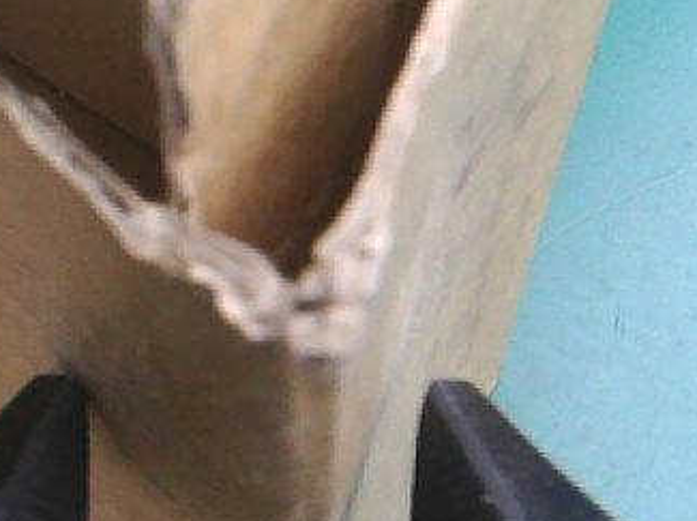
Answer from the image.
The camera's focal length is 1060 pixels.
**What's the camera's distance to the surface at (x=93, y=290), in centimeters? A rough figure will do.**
10 cm

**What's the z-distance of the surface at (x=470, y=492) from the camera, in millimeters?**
100 mm

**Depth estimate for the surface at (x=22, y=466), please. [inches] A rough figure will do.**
4 in

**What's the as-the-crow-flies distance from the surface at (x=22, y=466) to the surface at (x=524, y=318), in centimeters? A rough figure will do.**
20 cm

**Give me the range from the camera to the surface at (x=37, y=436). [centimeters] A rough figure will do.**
10 cm

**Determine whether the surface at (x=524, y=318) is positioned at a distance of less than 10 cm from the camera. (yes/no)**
no

